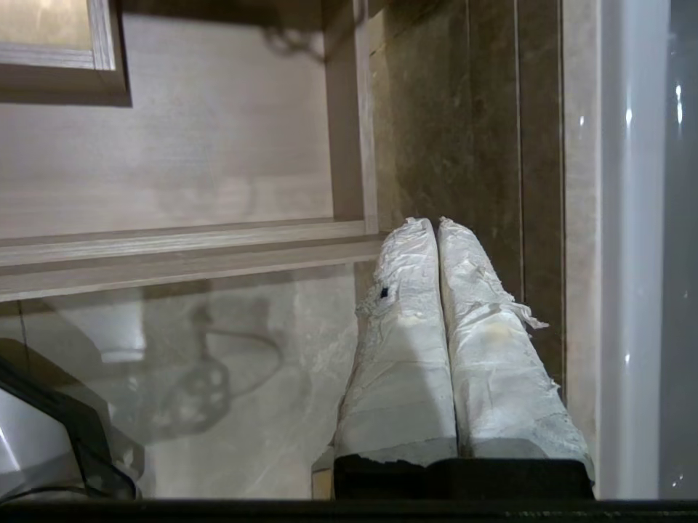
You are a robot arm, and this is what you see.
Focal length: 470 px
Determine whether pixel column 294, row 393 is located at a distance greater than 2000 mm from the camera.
no

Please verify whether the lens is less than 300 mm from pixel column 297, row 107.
no

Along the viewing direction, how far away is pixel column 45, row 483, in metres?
approximately 0.634 m

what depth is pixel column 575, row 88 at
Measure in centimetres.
approximately 42.7 cm

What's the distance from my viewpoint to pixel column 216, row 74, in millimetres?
approximately 633 mm

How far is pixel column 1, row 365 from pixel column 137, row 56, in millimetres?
approximately 421 mm

